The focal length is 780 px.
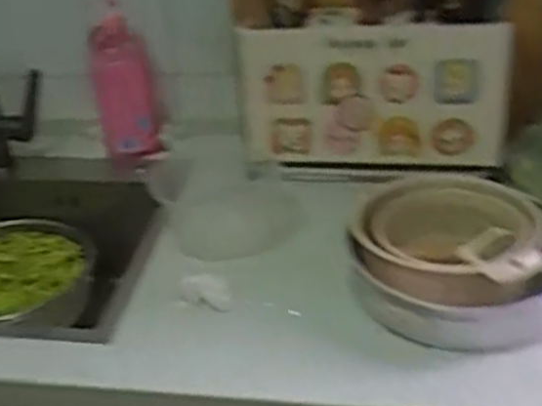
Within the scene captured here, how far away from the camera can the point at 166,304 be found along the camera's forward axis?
91.7 cm

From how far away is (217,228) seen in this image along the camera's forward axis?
41.44 inches

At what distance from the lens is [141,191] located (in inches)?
44.31

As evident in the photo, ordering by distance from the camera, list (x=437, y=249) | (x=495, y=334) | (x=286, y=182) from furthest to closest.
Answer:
(x=286, y=182) → (x=437, y=249) → (x=495, y=334)

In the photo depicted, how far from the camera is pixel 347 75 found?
1.045 meters

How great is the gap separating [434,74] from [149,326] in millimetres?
483

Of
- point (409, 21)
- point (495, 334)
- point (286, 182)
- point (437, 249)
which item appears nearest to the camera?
point (495, 334)

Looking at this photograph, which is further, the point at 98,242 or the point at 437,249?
the point at 98,242

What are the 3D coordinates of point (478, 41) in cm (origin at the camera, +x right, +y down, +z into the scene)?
(26.2, -20.5, 100.6)

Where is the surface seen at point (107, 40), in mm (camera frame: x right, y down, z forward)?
(-239, -239, 1134)

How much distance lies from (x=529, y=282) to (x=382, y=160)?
1.073 ft

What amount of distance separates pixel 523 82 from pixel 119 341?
2.466 ft

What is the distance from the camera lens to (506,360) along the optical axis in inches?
32.37

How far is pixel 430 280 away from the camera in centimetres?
84.6

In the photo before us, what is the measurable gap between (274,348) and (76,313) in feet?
1.174

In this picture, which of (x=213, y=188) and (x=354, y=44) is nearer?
(x=354, y=44)

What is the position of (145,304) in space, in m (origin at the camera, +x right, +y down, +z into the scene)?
(-0.148, 0.120, 0.922)

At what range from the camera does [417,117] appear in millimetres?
1054

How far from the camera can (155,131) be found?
1.266m

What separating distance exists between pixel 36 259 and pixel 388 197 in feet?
1.862

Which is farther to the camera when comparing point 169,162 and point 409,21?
point 169,162

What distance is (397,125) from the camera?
3.483 ft

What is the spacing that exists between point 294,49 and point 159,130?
316mm
